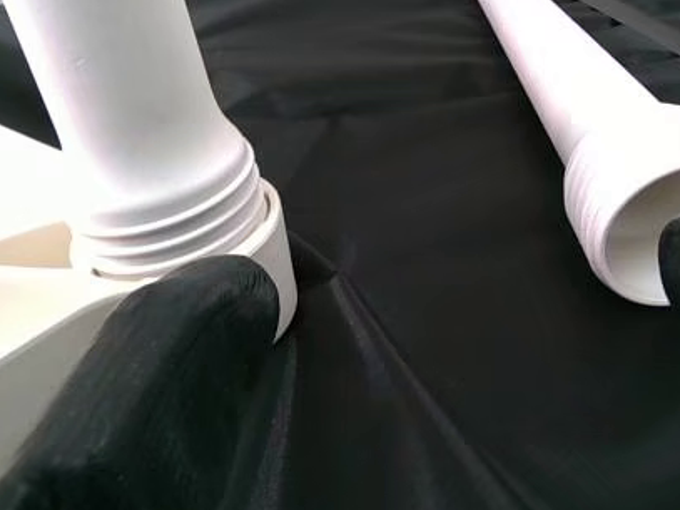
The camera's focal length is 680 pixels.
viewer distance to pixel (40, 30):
144 millimeters
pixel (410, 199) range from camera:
255 millimeters
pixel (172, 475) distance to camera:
71 millimeters
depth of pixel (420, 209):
247 millimeters
